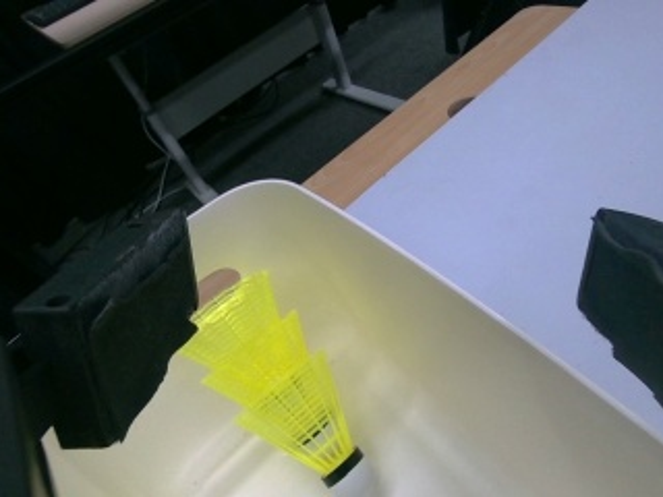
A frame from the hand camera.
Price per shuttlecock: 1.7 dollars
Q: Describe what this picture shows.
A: Stacked yellow shuttlecocks lie in a white bin between two black gripper fingers, with a table beside the bin and a dark floor behind.
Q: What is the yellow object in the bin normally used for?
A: Playing badminton
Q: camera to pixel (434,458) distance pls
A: 25.5 cm.
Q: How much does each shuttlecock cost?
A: Each shuttlecock costs 1.7 dollars.
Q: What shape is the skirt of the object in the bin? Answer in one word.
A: Cone
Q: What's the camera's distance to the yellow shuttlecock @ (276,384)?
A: Around 24.3 cm.
